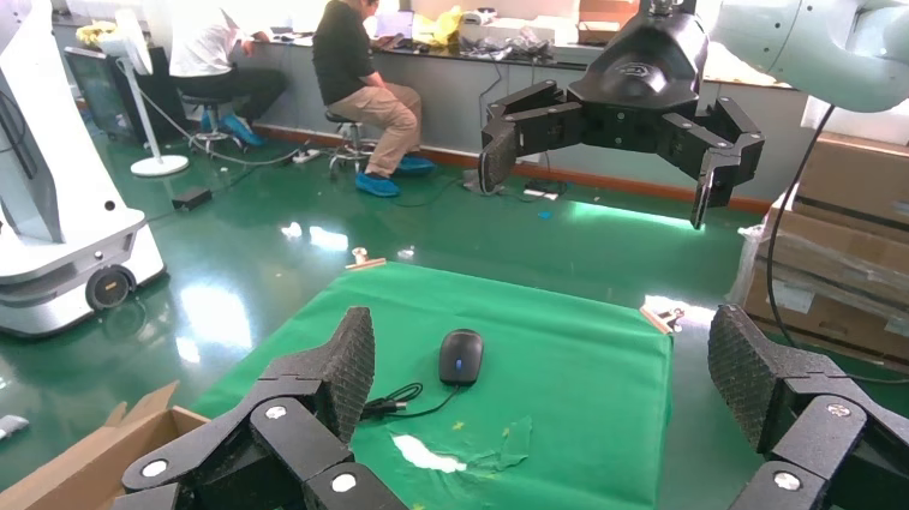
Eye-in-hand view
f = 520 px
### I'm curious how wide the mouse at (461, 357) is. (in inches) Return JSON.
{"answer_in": 2}

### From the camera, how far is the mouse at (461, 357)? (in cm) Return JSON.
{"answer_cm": 73}

